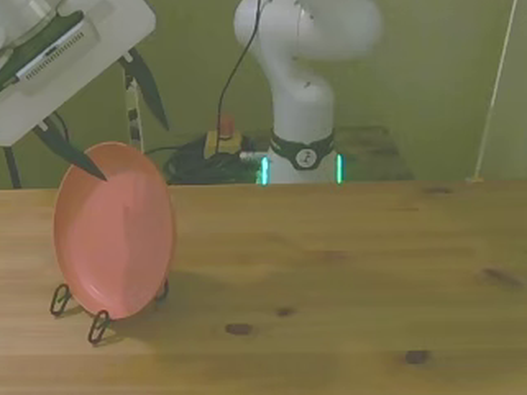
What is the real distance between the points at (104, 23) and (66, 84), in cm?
6.8
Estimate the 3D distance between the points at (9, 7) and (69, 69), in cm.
8.6
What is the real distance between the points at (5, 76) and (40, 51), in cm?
3.9
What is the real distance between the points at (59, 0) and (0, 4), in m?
0.06
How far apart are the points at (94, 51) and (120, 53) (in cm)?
3.1
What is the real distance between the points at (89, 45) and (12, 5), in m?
0.09
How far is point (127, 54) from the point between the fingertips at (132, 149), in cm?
10.8
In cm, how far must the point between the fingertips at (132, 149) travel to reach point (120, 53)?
10.9
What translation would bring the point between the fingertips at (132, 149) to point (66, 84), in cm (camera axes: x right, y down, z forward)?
-5.4, -5.3, -8.0
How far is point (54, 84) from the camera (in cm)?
61.2
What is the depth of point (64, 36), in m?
0.60
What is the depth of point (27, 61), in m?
0.59
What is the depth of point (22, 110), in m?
0.61
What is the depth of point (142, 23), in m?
0.61
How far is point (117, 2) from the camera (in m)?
0.60
